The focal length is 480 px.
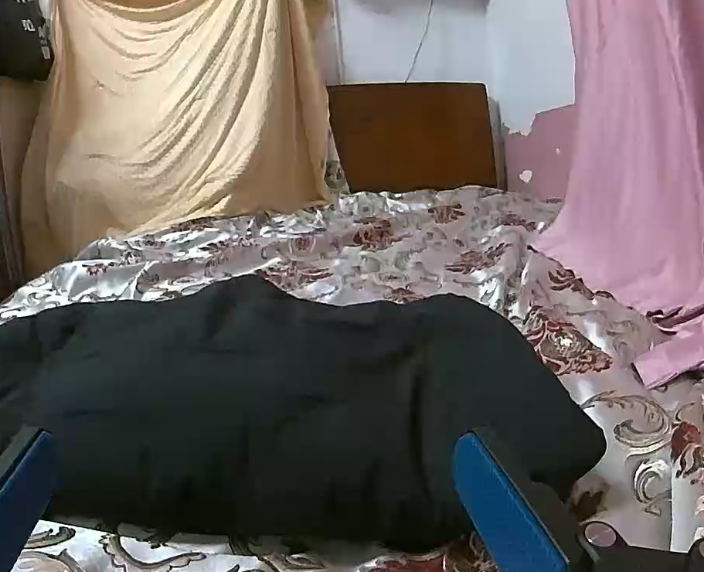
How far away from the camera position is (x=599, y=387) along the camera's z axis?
0.395 metres

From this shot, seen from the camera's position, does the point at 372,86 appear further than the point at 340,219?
Yes

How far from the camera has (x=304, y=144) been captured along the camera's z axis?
1891mm

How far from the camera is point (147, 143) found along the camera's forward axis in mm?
1509

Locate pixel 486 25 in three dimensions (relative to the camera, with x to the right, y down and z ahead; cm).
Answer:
(68.3, -119.0, 192.8)

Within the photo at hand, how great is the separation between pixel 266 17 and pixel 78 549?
194.2 centimetres

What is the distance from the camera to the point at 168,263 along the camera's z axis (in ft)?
2.870

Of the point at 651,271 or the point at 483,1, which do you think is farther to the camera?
the point at 483,1

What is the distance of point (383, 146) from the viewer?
196.2 cm

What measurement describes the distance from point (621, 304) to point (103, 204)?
1468mm

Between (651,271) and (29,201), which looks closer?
(651,271)

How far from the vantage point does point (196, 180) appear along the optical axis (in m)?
1.513

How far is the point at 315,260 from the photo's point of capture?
100.8 cm

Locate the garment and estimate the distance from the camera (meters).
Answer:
[249, 406], 0.270 meters

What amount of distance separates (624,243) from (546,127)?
922 mm

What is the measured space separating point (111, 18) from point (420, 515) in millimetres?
2122

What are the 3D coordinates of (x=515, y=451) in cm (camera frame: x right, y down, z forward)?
(9.7, 9.1, 25.0)

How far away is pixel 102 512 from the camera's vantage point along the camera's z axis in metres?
0.242
